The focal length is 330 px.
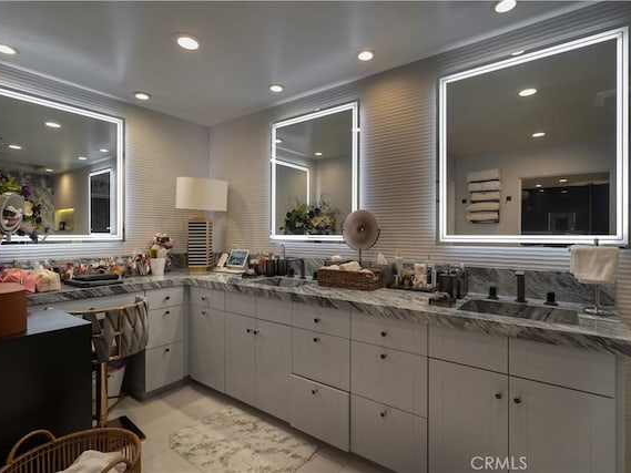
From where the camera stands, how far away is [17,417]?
1149 mm

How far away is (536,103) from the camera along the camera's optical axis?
1888 mm

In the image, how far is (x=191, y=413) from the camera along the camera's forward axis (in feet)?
8.01

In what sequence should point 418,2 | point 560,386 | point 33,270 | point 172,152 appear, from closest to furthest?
1. point 560,386
2. point 418,2
3. point 33,270
4. point 172,152

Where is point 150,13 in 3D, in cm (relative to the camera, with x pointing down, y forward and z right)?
(-125, 186, -93)

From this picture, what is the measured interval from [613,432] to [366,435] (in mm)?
1100

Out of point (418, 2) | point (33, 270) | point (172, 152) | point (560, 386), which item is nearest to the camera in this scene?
point (560, 386)

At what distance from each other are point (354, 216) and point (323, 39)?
1.20 metres

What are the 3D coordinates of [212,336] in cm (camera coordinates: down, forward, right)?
(81, 268, -84)

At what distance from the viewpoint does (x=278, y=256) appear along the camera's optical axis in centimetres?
304

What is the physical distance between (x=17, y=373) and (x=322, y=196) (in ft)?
7.12

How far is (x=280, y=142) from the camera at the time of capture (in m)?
3.15

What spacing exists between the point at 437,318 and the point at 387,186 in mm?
1158

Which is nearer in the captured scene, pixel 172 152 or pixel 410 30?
pixel 410 30

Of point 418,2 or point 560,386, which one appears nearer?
point 560,386

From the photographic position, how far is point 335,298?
1921mm

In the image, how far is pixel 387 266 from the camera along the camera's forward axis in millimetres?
2283

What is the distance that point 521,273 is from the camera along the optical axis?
1841 millimetres

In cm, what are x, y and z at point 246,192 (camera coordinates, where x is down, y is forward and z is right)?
(-46, 339, -71)

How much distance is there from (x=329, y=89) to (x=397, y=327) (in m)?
2.04

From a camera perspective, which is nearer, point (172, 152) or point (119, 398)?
point (119, 398)

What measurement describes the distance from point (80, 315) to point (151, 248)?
4.51 ft

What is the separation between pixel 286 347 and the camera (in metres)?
2.18
